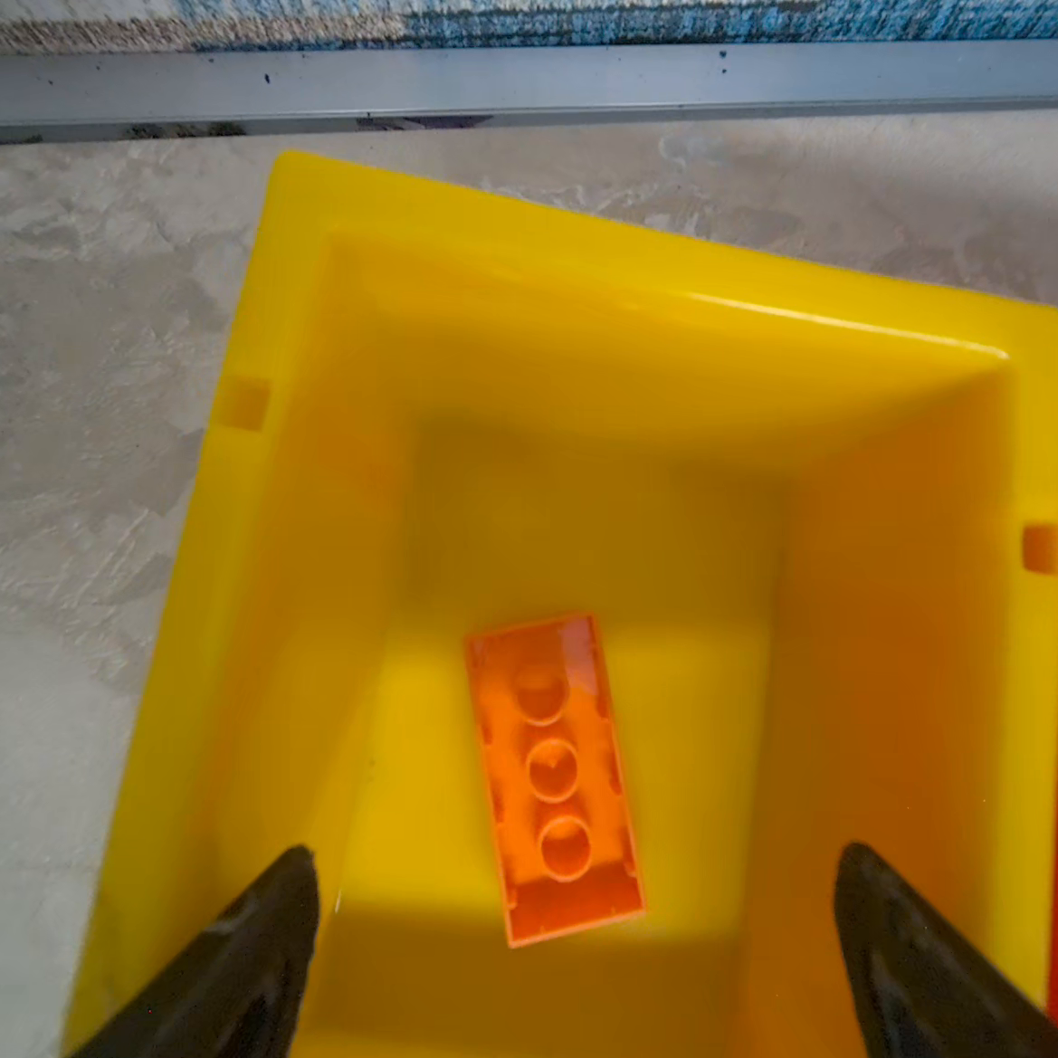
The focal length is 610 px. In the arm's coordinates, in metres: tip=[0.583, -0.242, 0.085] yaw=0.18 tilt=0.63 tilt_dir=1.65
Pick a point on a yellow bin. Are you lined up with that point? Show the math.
Yellow bin: at (341, 283)
Where the gripper would land if lowered straight down: (553, 798)
Offset right in the picture: about -0.036 m
Offset up in the picture: about 0.084 m
Picture right, in the arm's axes = (cos(yaw), sin(yaw)) = (cos(0.18), sin(0.18)) = (0.984, 0.179)
Picture up, in the arm's axes = (-sin(yaw), cos(yaw)) = (-0.179, 0.984)
Move = offset right * picture right + offset up * picture up = -0.036 * (0.984, 0.179) + 0.084 * (-0.179, 0.984) = (-0.050, 0.076) m
New position = tip + move = (0.583, -0.242) + (-0.050, 0.076) = (0.533, -0.166) m
Distance to move = sqrt((-0.050)^2 + 0.076^2) = 0.091 m
Lined up (within 0.02 m)? 0.091 >= 0.02, so no
